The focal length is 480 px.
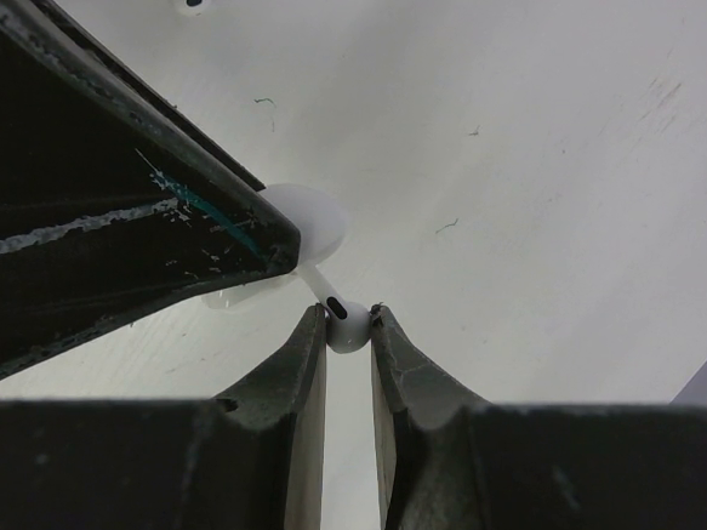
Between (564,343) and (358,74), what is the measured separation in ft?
0.905

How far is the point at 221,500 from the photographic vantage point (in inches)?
1.53

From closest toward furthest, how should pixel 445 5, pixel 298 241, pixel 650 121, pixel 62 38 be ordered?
pixel 62 38
pixel 298 241
pixel 445 5
pixel 650 121

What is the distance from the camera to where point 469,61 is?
259 mm

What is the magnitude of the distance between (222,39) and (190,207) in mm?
152

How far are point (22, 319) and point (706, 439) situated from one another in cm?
10.0

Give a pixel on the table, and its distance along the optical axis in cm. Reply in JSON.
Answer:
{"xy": [539, 150], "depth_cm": 29.9}

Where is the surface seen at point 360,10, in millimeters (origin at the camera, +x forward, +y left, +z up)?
(229, -4, 125)

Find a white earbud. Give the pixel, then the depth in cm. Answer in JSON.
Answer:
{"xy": [347, 330], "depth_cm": 14.0}

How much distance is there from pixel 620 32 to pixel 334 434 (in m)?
0.323

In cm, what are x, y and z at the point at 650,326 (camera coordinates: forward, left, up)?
(41.7, -26.5, -5.5)

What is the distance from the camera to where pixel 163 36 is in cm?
20.7

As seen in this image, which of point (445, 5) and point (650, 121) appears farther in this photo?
point (650, 121)

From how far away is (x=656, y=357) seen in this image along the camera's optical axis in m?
0.440

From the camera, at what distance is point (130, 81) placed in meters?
0.099

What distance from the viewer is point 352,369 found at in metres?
0.322

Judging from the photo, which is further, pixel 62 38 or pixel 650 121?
pixel 650 121

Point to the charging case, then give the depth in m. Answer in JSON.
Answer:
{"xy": [312, 220], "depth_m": 0.123}

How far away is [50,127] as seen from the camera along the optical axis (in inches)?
2.96

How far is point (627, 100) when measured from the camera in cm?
30.5
